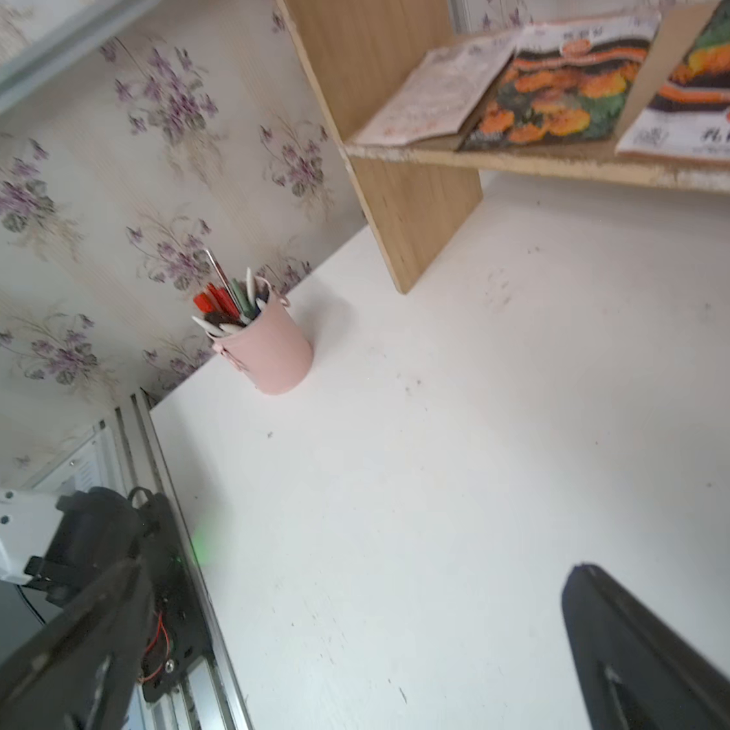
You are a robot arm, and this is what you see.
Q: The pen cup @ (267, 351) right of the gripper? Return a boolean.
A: false
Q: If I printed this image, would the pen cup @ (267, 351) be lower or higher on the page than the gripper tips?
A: higher
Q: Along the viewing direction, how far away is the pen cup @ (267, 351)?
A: around 52.4 cm
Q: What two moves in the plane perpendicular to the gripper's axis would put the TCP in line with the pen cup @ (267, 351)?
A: left 10.0 cm, then down 15.8 cm
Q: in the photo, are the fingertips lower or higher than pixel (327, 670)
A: higher
